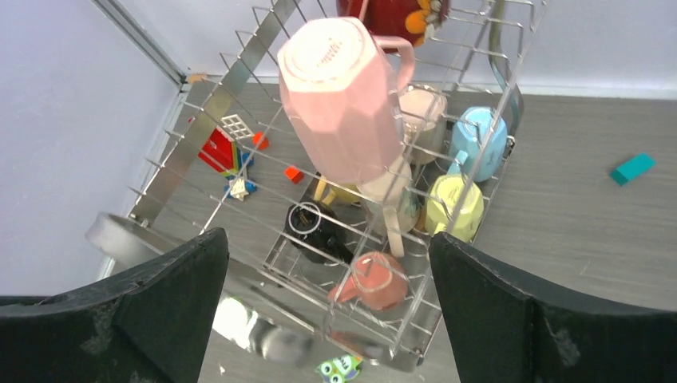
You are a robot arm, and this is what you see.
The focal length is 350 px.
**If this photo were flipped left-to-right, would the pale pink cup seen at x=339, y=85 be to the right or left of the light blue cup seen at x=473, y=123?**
Right

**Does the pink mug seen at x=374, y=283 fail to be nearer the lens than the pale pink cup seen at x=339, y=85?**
Yes

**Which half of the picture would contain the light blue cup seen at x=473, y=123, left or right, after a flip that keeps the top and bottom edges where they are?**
Left

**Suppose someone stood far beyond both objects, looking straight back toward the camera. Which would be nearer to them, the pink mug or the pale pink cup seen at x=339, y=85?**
The pink mug

